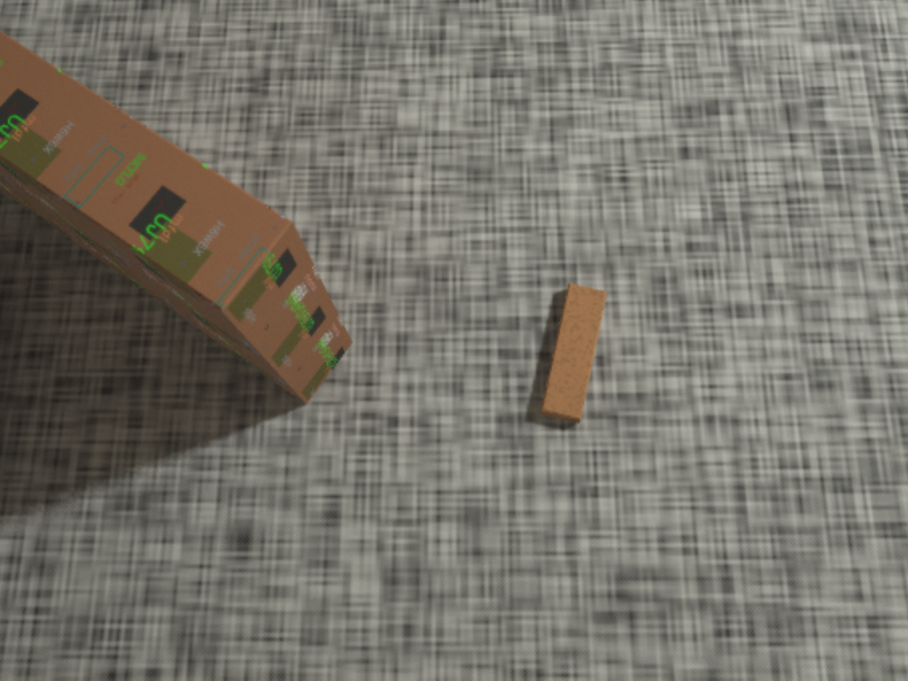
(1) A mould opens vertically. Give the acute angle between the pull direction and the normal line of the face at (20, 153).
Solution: 0 degrees
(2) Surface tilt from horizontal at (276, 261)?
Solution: 90 degrees
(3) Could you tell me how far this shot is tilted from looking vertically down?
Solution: 15 degrees
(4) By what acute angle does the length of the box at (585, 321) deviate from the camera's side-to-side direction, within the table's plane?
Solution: 76 degrees
